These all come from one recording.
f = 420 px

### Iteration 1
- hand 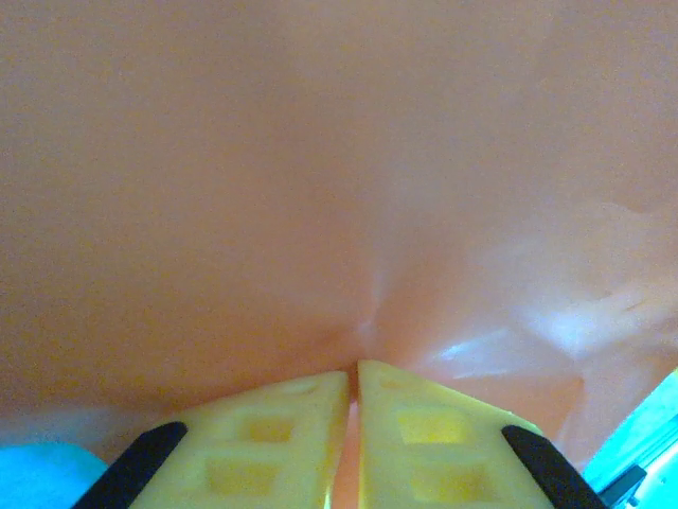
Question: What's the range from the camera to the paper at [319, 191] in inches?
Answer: 2.5

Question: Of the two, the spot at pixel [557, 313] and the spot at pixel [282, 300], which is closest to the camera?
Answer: spot at pixel [282, 300]


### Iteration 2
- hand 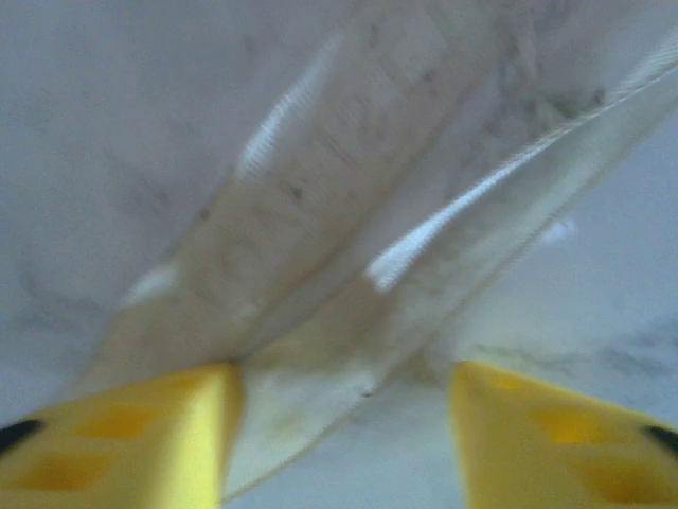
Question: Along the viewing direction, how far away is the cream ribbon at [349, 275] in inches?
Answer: 3.2

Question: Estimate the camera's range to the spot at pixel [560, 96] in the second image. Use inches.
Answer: 2.8


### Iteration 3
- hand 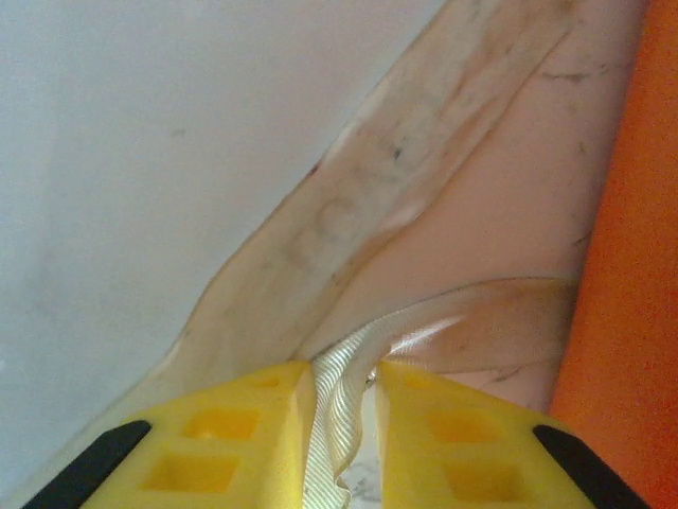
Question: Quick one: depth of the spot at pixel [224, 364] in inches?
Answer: 3.3


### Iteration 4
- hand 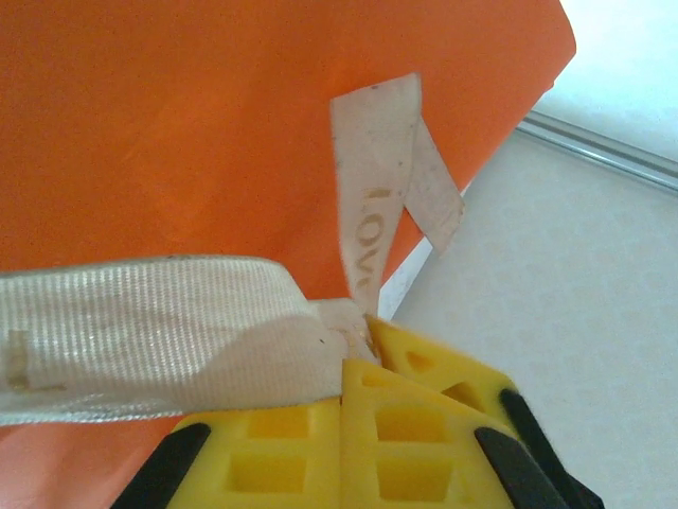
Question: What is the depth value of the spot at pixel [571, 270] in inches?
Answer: 25.3

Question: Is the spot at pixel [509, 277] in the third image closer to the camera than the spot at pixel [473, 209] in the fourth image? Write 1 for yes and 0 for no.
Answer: 1

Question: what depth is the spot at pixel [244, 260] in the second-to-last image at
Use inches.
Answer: 3.1

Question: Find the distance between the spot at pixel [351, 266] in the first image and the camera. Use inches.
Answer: 2.9

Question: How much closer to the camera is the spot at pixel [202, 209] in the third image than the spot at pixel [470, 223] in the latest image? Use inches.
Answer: 24.7

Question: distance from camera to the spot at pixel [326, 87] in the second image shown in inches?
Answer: 2.7

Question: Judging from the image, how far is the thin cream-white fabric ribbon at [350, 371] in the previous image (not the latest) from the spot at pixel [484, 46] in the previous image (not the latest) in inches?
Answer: 2.9

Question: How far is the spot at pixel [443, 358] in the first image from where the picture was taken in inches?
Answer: 3.8

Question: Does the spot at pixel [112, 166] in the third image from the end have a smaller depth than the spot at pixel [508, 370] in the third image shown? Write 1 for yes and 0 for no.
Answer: 1

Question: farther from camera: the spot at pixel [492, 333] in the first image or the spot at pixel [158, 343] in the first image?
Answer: spot at pixel [492, 333] in the first image

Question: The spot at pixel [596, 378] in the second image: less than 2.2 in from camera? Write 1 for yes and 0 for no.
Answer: 0

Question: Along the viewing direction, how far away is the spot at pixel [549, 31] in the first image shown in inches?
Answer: 2.9

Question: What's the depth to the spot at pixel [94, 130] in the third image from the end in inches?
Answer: 2.7

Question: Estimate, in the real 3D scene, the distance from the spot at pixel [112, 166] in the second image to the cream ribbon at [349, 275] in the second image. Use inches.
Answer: 1.8

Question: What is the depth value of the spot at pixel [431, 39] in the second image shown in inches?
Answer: 2.7

